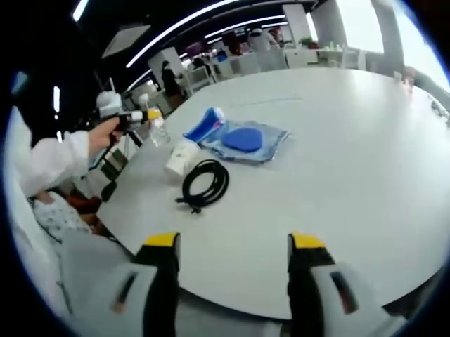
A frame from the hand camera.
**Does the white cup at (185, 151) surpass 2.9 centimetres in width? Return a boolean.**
True

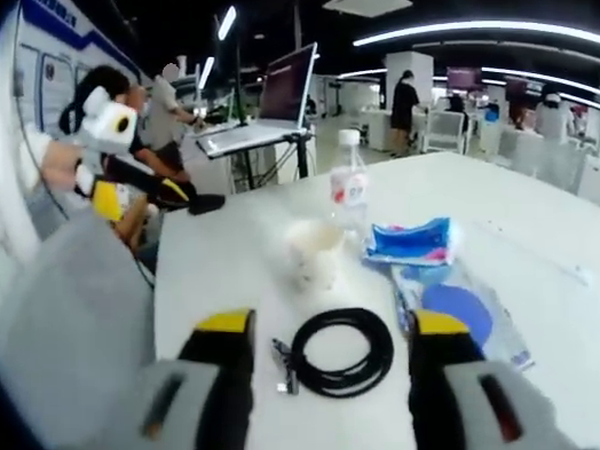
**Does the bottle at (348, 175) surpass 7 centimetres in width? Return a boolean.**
False

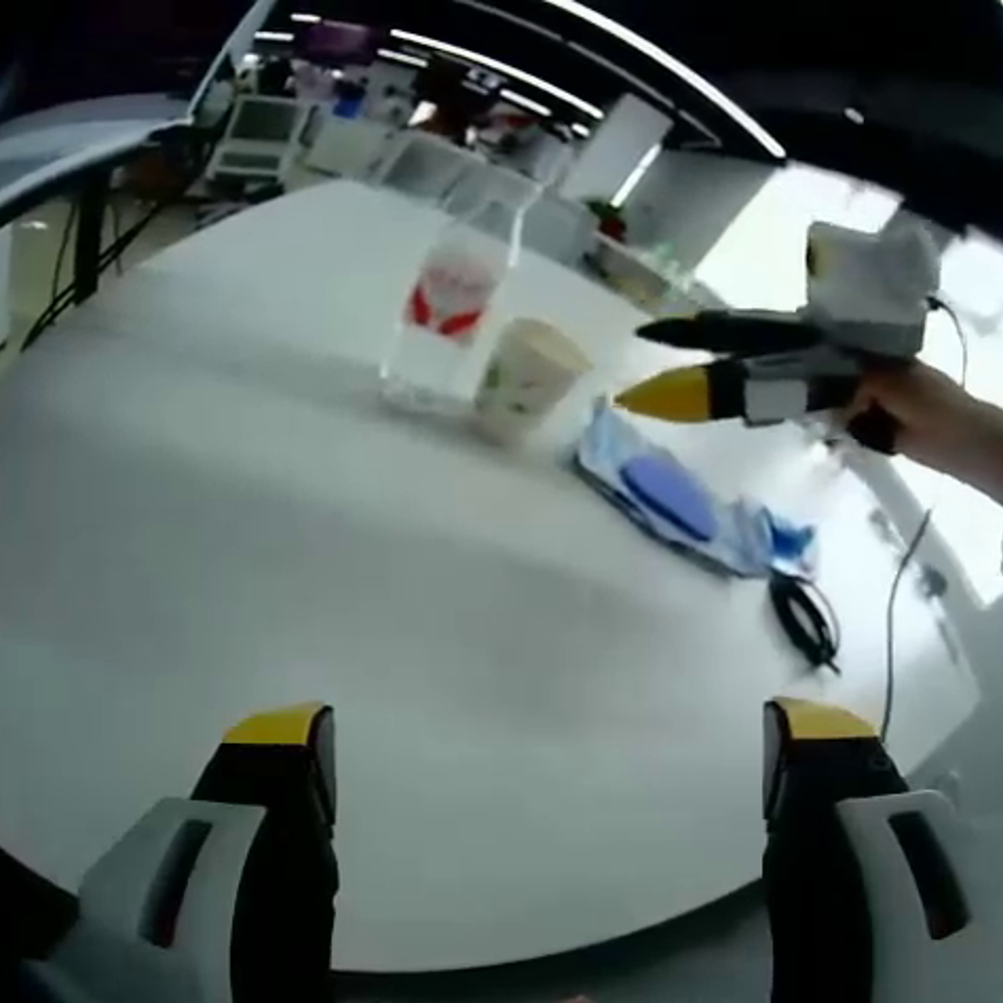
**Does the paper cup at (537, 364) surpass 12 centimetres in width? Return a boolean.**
False

